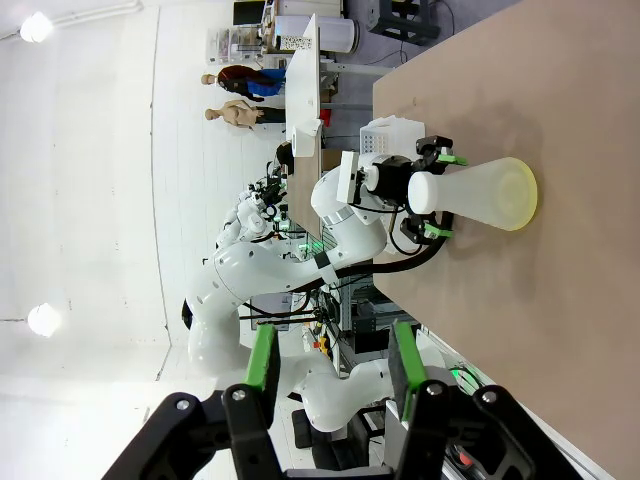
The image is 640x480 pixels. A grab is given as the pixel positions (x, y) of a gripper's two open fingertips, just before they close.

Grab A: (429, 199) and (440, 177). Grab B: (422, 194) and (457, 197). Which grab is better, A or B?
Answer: B

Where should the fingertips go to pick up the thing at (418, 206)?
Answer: [[431, 168], [446, 215]]

